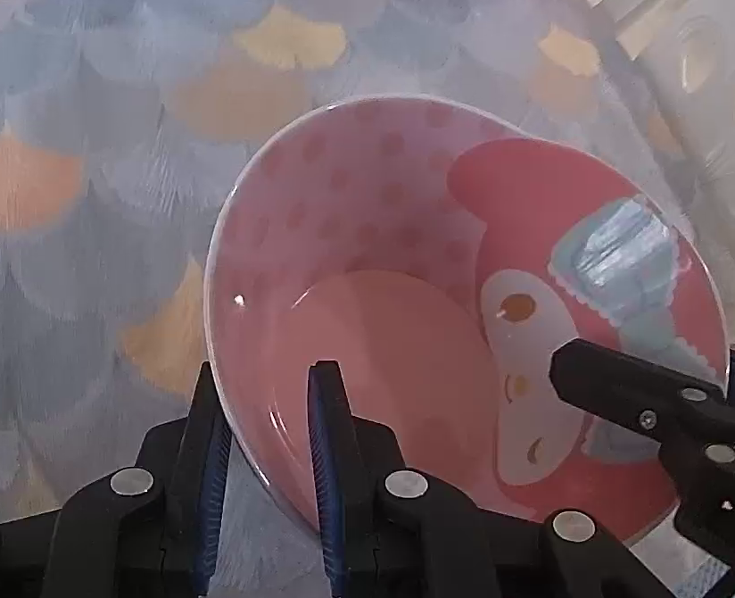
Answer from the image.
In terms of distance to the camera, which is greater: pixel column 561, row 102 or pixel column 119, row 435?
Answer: Pixel column 561, row 102.
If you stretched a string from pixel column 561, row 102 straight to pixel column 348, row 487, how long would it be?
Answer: 277 millimeters.
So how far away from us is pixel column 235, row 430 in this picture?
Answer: 97 millimeters.
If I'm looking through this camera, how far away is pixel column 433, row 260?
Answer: 192 millimeters.
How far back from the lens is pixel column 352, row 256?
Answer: 183 millimeters.
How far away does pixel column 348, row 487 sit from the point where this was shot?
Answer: 84 millimeters.
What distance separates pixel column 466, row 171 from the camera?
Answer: 172 millimeters.
